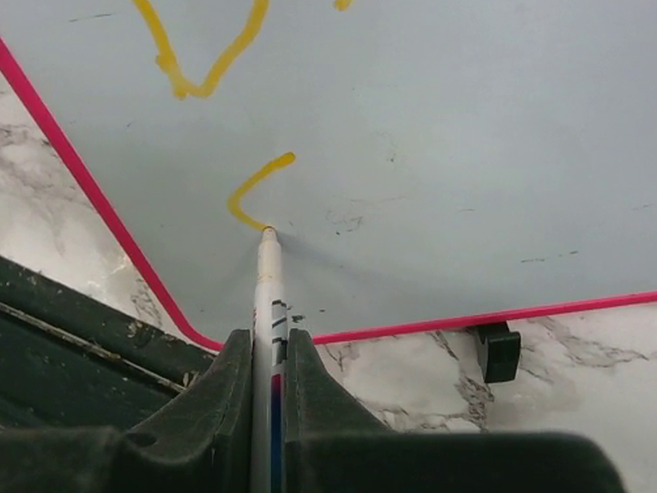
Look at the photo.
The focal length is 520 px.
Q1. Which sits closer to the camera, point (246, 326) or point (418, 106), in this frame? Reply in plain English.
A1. Pretty sure it's point (418, 106).

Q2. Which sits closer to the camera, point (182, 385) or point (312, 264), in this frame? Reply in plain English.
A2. Pretty sure it's point (312, 264).

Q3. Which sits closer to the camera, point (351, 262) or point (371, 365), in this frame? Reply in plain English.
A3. Pretty sure it's point (351, 262).

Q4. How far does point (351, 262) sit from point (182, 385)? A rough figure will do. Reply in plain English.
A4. They're about 13 cm apart.

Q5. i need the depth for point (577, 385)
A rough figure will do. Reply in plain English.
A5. 24 cm from the camera.

